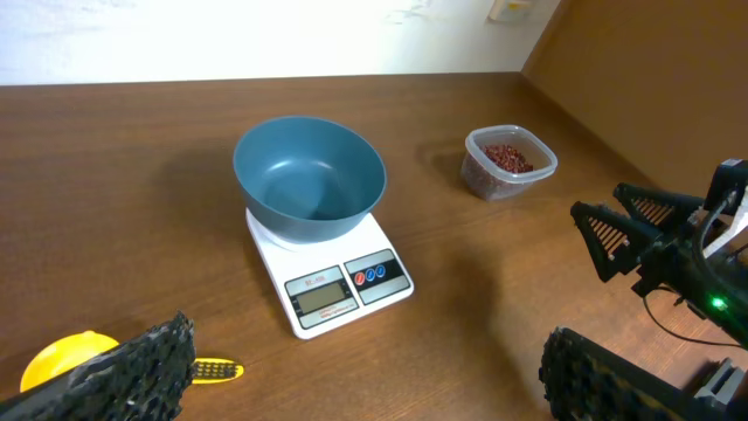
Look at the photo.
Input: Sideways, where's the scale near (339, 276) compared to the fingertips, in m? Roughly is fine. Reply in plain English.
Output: The lateral move that lines the hand up with the scale near (339, 276) is 0.04 metres left.
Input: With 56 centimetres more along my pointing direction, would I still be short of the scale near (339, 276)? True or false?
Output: false
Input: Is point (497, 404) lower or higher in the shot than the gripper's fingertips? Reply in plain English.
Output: Point (497, 404) is lower in the shot.
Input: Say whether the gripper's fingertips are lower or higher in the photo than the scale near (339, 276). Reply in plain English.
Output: The gripper's fingertips are lower in the photo.
